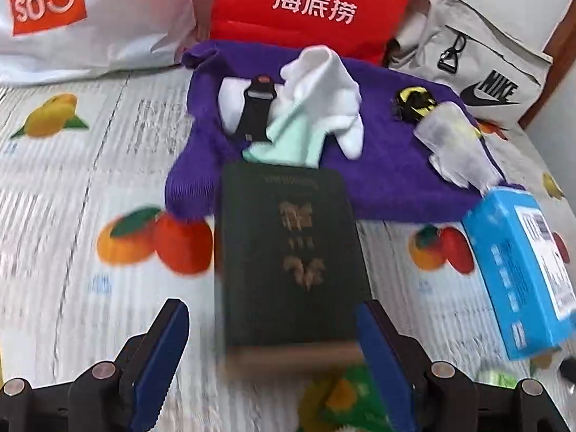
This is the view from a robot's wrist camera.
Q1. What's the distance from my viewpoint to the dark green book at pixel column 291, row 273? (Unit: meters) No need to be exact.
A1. 0.16 meters

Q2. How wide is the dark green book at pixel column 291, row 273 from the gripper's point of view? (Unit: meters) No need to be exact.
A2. 0.08 meters

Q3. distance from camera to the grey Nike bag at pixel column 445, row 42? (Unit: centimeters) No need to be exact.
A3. 37 centimeters

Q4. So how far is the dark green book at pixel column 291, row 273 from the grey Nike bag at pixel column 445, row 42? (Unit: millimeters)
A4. 419 millimeters

